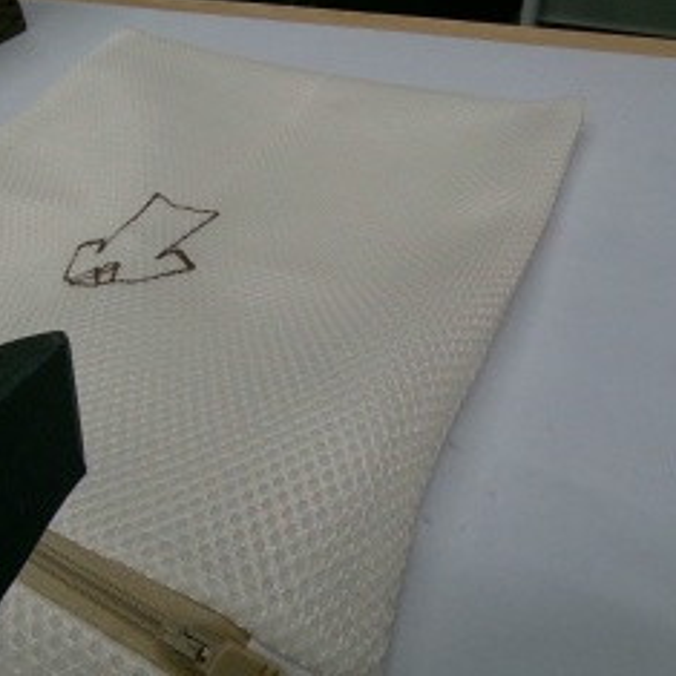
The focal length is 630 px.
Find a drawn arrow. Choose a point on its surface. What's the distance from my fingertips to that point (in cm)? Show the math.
Where the fingertips would meet: pixel (373, 367), depth ~ 11.2 cm
Drawn arrow: pixel (145, 245), depth ~ 27.2 cm
Forward = object depth - fingertip depth = 27.2 - 11.2 = 16.0 cm
Right of the fingertips ~ -8.6 cm
Down from the fingertips ~ -4.3 cm
Straight-line distance = sqrt(forward**2 + right**2 + down**2) = sqrt(16.0**2 + (-8.6)**2 + (-4.3)**2) = 18.7 cm
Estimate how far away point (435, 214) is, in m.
0.27
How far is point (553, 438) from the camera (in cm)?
19.4
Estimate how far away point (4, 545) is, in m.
0.07
